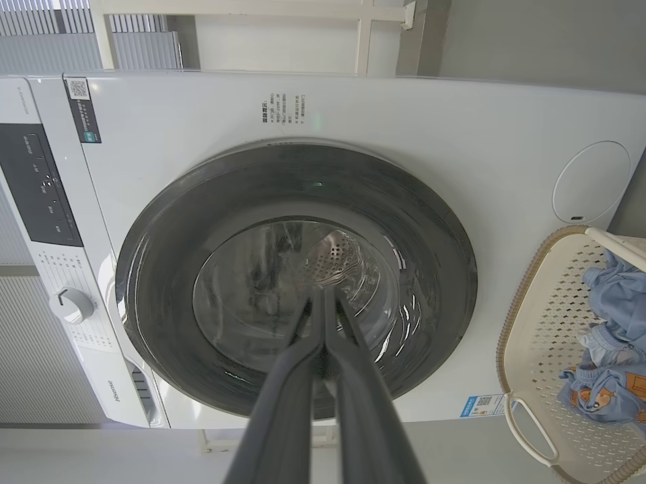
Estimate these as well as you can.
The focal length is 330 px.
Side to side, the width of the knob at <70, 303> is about 4.9 cm.
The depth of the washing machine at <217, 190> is 34.3 cm.
